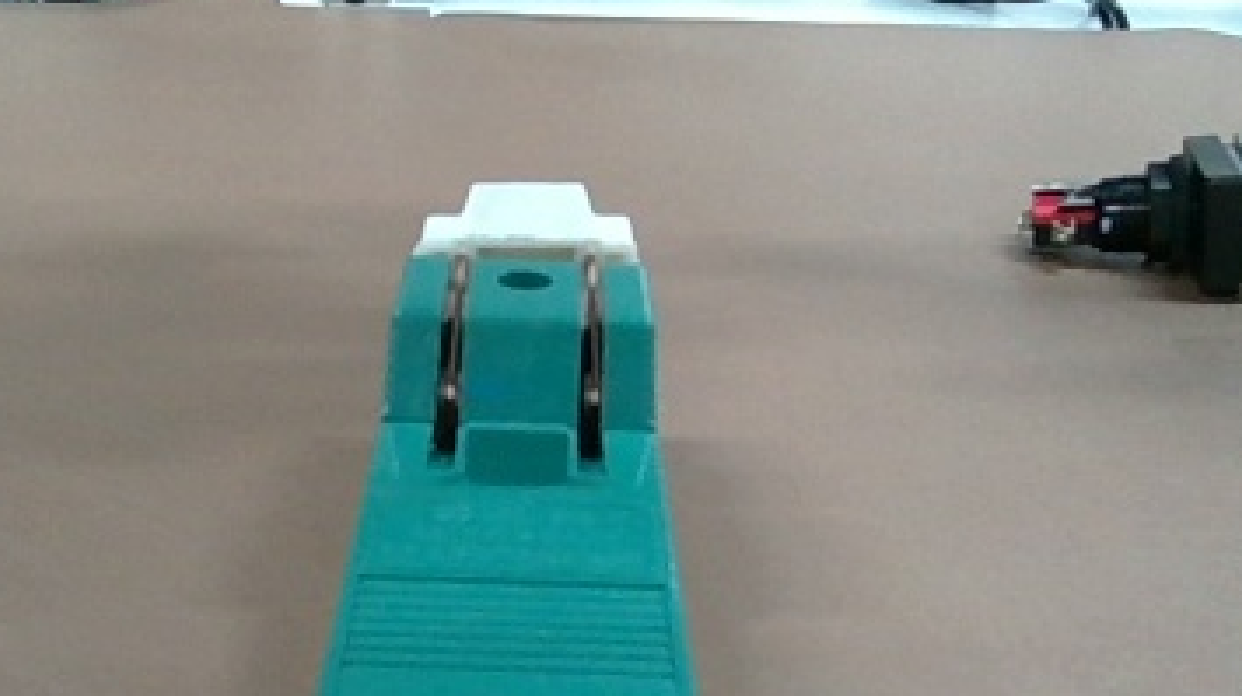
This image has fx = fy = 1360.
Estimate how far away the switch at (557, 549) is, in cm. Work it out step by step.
Real span ≈ 4.2 cm
Edge pixels: (351, 549), (673, 549)
Apparent span = 673 - 351 = 322 px
Distance = focal length · real span / apparent span = 1360 · 4.2 / 322 = 17.7 cm
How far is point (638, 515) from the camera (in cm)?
18.8
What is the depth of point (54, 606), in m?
0.215
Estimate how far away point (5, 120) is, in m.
0.494
